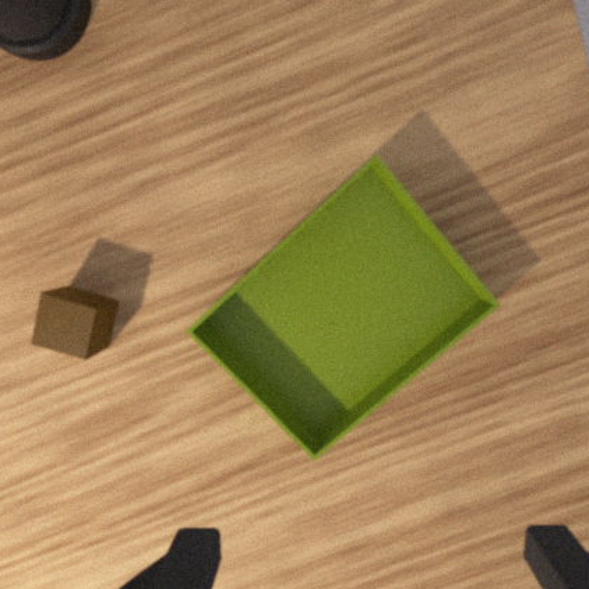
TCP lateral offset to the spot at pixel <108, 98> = left: 7.1 in
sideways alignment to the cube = left: 8.0 in
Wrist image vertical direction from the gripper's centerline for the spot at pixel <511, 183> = up
